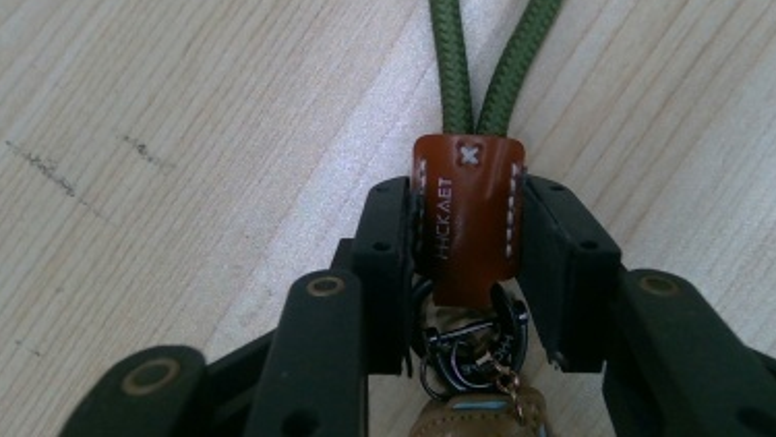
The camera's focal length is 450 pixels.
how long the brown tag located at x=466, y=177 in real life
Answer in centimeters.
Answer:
3.3
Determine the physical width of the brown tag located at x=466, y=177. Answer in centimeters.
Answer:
2.0
